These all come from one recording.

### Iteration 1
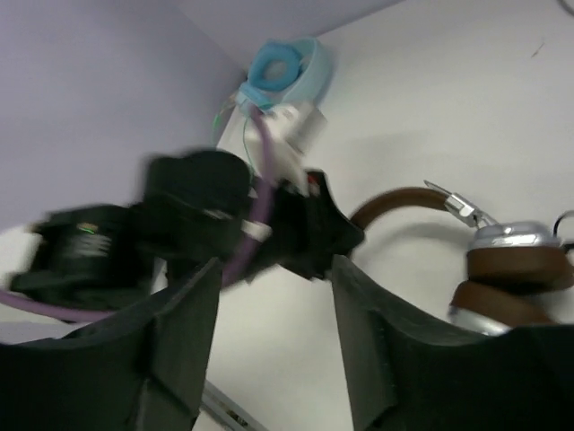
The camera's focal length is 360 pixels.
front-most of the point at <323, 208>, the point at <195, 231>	point at <195, 231>
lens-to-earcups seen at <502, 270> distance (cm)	27

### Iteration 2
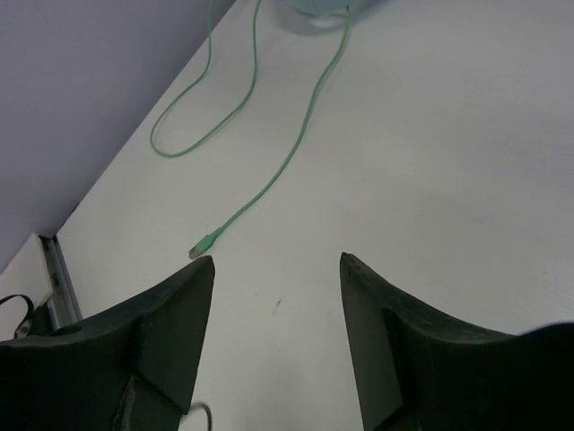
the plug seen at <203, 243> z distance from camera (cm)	35

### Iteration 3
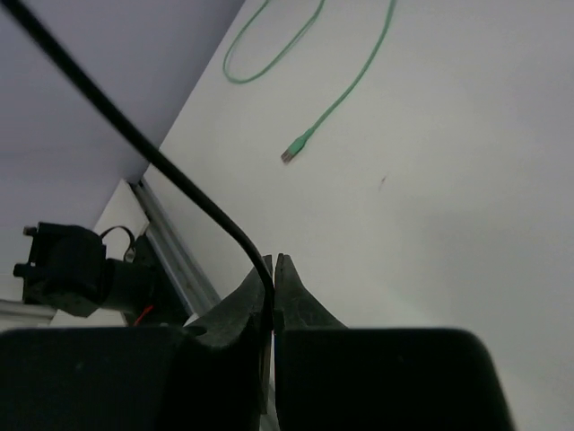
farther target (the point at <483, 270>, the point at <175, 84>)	point at <175, 84>
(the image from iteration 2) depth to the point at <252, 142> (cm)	39
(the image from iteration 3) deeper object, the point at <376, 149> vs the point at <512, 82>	point at <376, 149>
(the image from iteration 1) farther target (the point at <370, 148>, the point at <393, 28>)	point at <393, 28>
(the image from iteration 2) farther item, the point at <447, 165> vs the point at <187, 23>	point at <187, 23>
